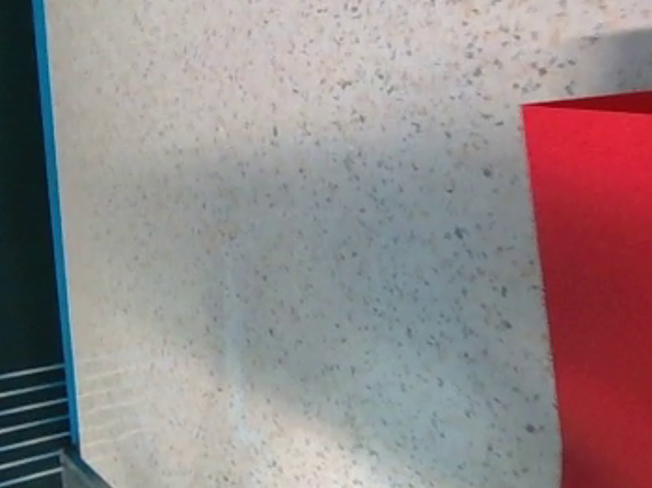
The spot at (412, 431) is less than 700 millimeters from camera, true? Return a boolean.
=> true
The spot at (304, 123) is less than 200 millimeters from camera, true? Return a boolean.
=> false
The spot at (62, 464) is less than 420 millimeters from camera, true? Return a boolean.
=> false
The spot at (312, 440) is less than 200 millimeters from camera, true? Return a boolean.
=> false
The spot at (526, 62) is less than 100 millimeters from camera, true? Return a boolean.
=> false
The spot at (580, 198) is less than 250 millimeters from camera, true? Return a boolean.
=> true
